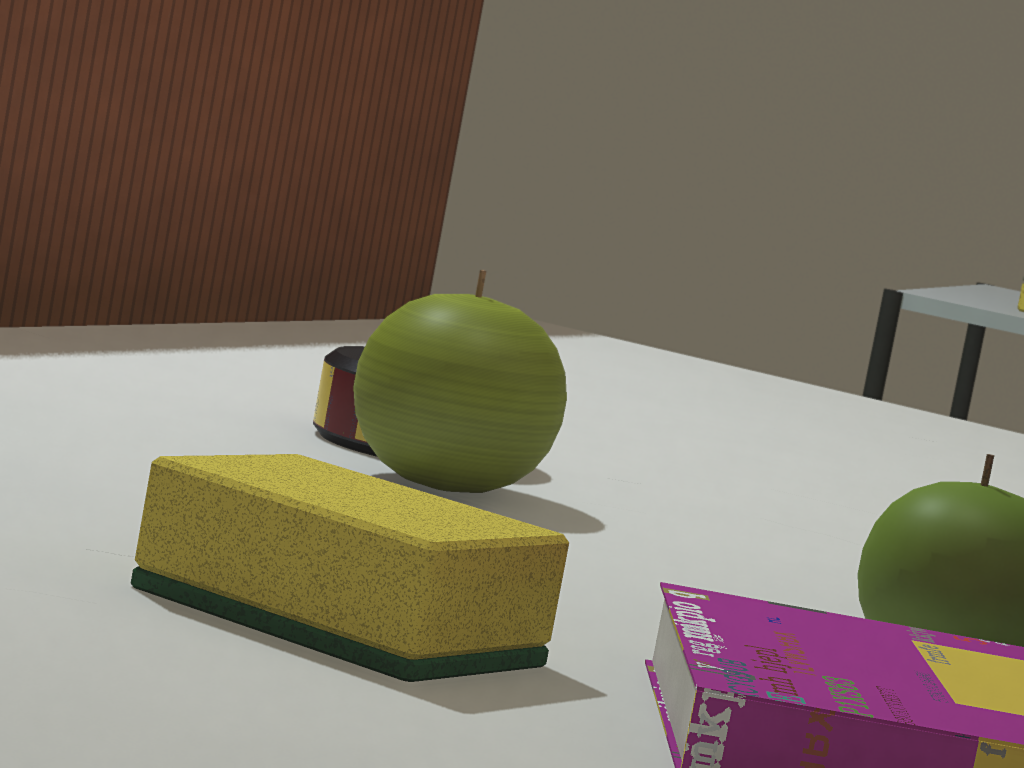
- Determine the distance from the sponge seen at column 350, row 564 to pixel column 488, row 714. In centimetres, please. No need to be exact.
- In the real scene, the sponge seen at column 350, row 564 and pixel column 488, row 714 are separated by 6 centimetres, point to point.
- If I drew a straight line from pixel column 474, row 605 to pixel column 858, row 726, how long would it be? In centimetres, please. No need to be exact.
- Measured point to point, pixel column 474, row 605 and pixel column 858, row 726 are 13 centimetres apart.
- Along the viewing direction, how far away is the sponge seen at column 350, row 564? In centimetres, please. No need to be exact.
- As far as I can tell, the sponge seen at column 350, row 564 is 88 centimetres from the camera.
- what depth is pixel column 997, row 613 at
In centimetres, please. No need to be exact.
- Measured from the camera, pixel column 997, row 613 is 99 centimetres away.
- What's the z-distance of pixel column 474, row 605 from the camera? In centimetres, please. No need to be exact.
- The distance between the lens and pixel column 474, row 605 is 89 centimetres.
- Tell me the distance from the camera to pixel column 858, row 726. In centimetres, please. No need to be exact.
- In this image, the depth of pixel column 858, row 726 is roughly 81 centimetres.
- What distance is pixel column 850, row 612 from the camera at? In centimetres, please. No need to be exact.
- Along the camera's viewing axis, pixel column 850, row 612 is 111 centimetres out.
